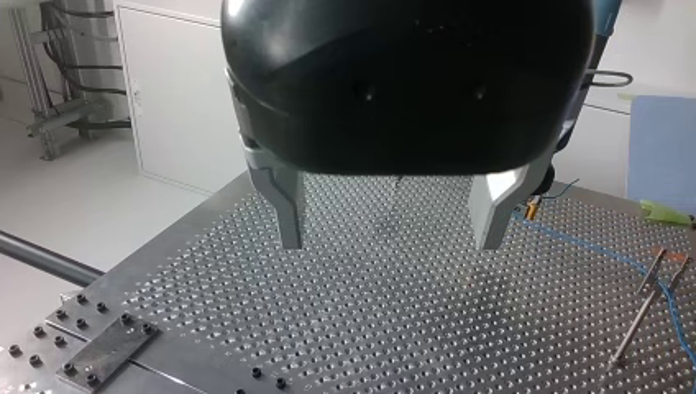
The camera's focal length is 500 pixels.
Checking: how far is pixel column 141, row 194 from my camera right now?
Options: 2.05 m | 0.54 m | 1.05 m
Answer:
2.05 m
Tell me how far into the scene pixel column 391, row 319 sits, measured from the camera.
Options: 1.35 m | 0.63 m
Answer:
0.63 m
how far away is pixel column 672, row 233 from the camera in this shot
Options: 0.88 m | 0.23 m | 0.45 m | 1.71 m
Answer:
0.88 m
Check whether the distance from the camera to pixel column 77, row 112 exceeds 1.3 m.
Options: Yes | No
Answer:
Yes
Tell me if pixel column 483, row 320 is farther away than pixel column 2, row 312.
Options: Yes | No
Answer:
No
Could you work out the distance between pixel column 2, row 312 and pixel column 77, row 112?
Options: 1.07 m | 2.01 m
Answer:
1.07 m
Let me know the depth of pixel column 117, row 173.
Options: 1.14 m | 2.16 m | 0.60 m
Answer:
2.16 m
